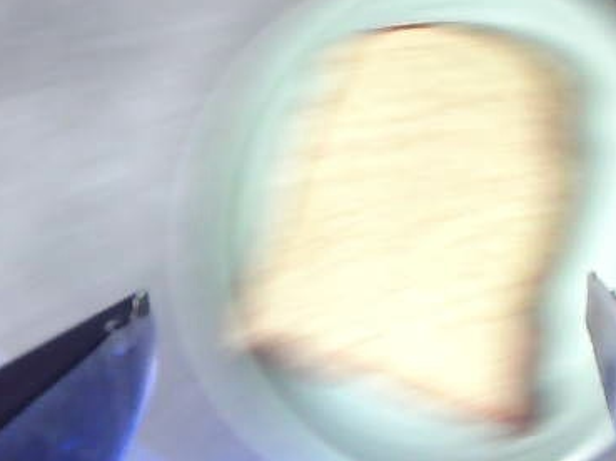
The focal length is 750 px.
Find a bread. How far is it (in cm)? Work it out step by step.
Pixel: (406, 251)
Endpoints: (382, 375), (452, 26)
Span in pixels = √((452 − 382)² + (375 − 26)²) = 356 px
Actual span ≈ 13.2 cm
Distance = focal length × actual span ÷ span in pixels = 750 × 13.2 ÷ 356 = 27.8 cm
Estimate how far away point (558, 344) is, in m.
0.262
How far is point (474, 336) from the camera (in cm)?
25.6
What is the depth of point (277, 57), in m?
0.325
